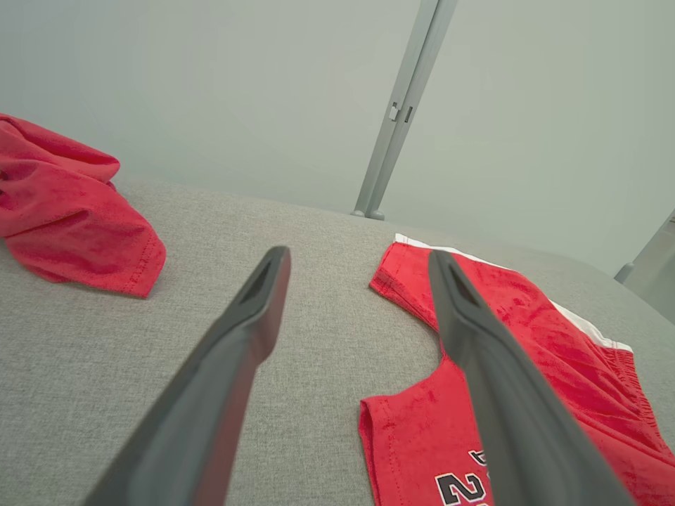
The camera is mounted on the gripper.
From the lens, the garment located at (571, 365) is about 12 in away.
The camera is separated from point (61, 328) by 9 in.
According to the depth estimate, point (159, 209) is 14 in from the camera.
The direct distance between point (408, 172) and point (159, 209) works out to 22 in.
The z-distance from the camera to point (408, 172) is 31 in.
